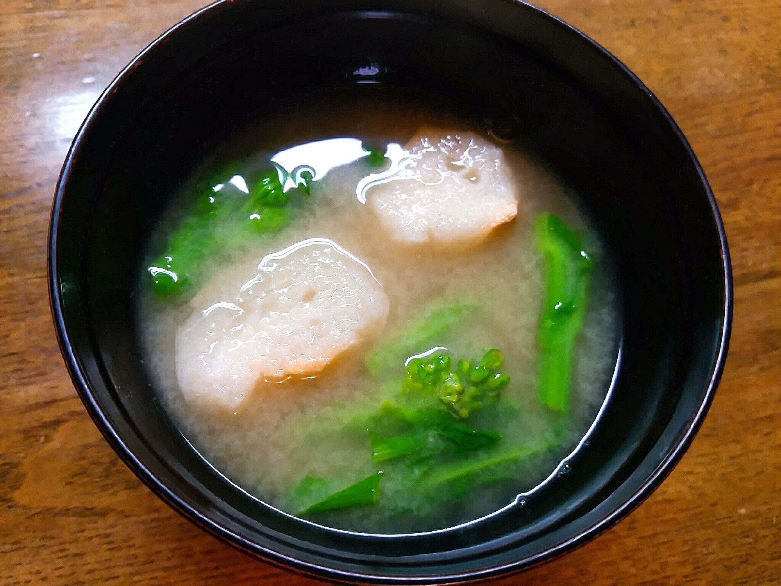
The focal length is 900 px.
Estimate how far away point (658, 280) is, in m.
0.144
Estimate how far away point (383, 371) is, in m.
0.145
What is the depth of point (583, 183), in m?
0.159
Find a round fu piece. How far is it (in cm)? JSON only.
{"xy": [276, 321], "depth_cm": 14.5}
